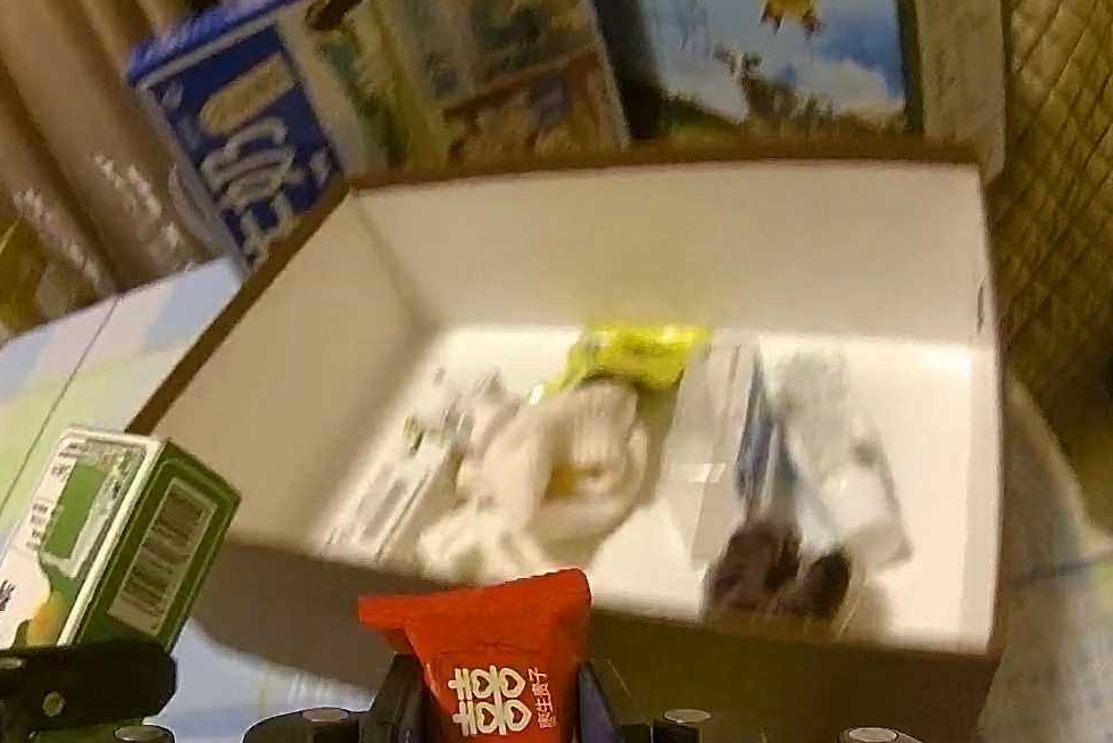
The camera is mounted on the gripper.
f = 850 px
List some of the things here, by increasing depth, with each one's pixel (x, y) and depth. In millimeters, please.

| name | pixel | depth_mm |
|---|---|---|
| clear plastic package | [715, 397] | 347 |
| clear plastic package | [836, 450] | 348 |
| yellow packet | [656, 358] | 405 |

